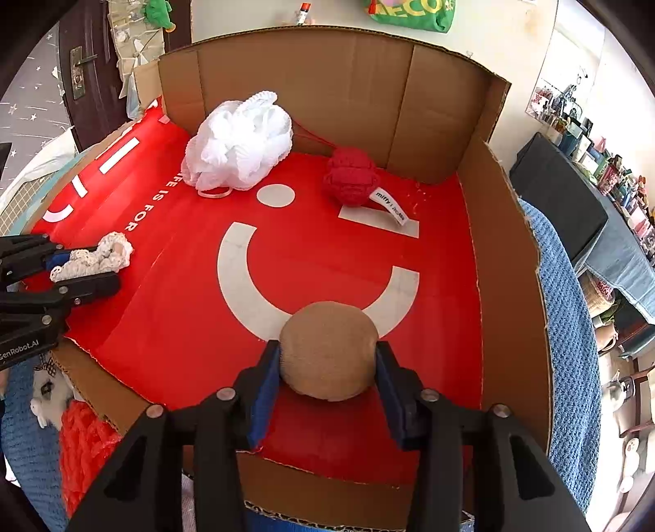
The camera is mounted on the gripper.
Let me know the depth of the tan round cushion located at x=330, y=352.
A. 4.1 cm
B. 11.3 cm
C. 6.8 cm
B.

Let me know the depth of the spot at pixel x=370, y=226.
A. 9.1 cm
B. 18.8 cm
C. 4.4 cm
B.

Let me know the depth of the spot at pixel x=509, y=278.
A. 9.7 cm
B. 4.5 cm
A.

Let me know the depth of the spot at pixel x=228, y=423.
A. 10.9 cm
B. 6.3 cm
B.

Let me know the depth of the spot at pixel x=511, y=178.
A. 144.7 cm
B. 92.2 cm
B.

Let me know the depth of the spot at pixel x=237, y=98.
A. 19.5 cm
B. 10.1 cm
A.

